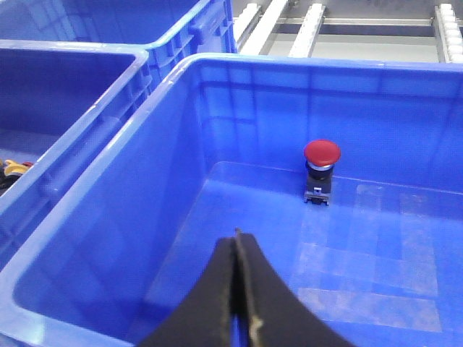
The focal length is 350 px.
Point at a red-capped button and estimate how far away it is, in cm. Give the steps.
Position in the image: (320, 152)
Edge pixels: (304, 153), (340, 153)
Size in pixels = 340 − 304 = 36 px
Real size ≈ 3.6 cm
Depth = focal length × real size / size in pixels = 350 × 3.6 / 36 = 35.0 cm
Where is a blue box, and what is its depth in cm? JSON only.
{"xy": [68, 97], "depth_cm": 48.9}
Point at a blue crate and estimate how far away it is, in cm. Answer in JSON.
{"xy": [206, 162], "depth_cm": 45.2}
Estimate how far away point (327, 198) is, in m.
0.396
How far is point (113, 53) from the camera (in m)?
0.406
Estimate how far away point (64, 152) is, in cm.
28.5
